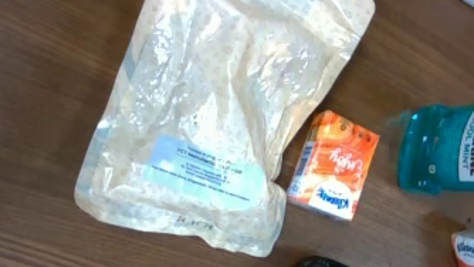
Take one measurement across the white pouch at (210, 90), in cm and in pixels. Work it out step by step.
Actual size: about 13.2 cm
Edges: (124, 59), (301, 124)
Apparent size = sqrt((301 - 124)^2 + (124 - 59)^2) = 189 px
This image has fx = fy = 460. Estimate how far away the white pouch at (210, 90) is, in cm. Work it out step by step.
Depth = focal length * actual size / apparent size = 460 * 13.2 / 189 = 32.1 cm
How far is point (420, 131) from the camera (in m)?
0.392
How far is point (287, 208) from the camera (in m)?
0.372
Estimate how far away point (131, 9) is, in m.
0.318
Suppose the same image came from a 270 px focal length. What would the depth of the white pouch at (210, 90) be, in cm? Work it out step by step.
Depth = focal length * actual size / apparent size = 270 * 13.2 / 189 = 18.9 cm
